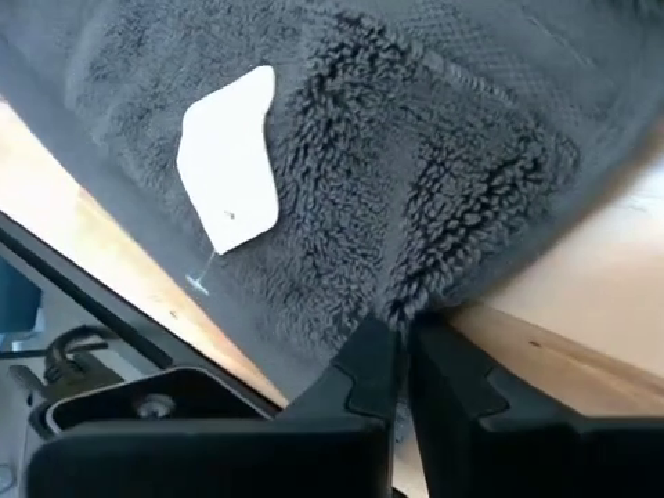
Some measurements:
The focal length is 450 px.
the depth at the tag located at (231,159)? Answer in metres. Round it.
about 0.14 m

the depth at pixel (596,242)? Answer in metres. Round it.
about 0.08 m

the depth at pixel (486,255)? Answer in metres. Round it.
about 0.09 m

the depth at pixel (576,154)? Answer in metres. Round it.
about 0.09 m

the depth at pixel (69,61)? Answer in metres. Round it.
about 0.20 m

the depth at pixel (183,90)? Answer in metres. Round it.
about 0.15 m

